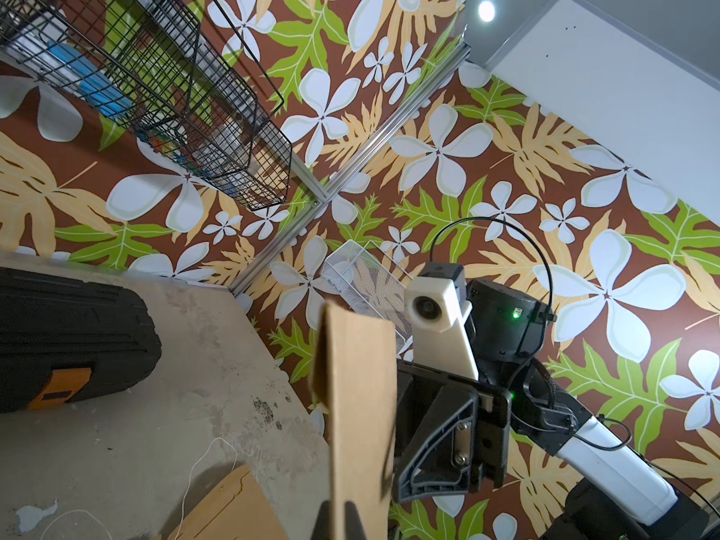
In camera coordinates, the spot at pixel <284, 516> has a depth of 0.480 m.
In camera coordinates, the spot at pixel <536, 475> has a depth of 0.662 m.
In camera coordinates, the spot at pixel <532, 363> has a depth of 0.316 m.
